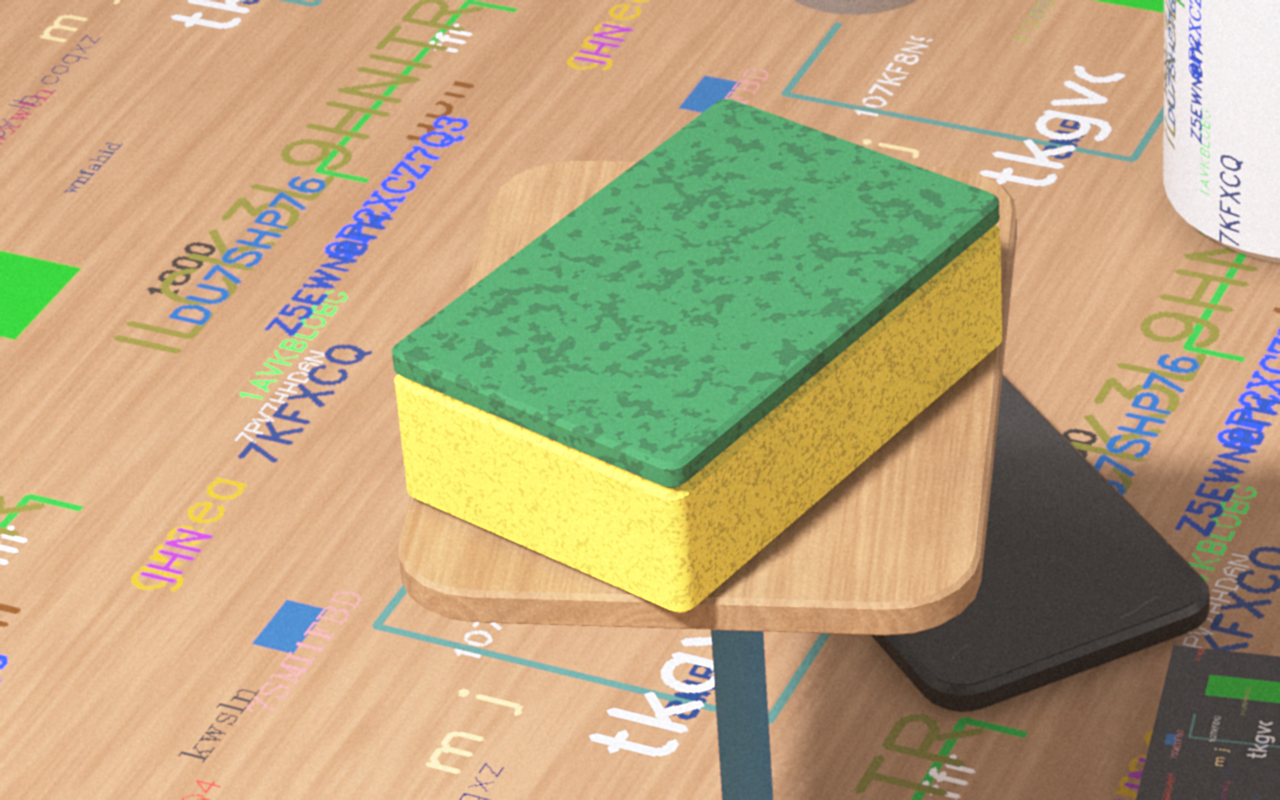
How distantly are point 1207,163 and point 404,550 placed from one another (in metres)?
0.41

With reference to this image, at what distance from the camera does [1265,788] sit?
106.1 cm

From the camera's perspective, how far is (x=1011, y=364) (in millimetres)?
1224

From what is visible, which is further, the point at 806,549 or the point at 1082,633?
the point at 1082,633

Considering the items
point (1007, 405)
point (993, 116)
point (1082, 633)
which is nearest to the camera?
point (1082, 633)

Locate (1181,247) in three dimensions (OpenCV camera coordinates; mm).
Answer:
(147, -41, 1263)

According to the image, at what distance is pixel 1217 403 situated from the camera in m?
1.20

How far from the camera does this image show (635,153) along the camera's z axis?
1317 millimetres

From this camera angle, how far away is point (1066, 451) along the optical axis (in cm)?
117.8

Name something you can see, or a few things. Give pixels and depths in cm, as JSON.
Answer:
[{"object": "sponge", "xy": [700, 351], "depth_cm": 88.5}]

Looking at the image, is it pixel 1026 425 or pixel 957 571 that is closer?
pixel 957 571

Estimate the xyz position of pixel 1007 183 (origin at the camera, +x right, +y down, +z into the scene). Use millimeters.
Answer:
(102, -60, 1293)

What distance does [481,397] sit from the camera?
880 mm

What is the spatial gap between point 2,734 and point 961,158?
0.34 meters

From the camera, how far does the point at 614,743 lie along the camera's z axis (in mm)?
1109

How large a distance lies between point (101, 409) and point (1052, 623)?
0.27 m

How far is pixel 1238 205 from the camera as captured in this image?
4.076 feet

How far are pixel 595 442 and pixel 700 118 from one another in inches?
4.32
